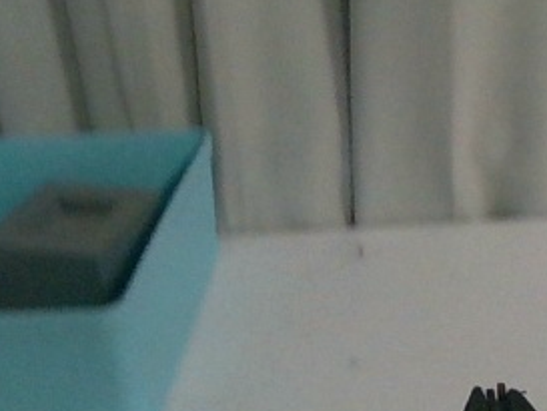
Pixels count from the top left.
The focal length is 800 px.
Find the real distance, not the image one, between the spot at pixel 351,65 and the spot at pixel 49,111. Around 233mm, point to point.
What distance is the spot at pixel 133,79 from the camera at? That's 611mm.
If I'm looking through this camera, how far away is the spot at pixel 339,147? 643mm from the camera.
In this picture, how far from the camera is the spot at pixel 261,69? 607mm or so.
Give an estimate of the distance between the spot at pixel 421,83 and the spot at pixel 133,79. They're about 213mm apart.
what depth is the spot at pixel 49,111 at 640mm, roughly.
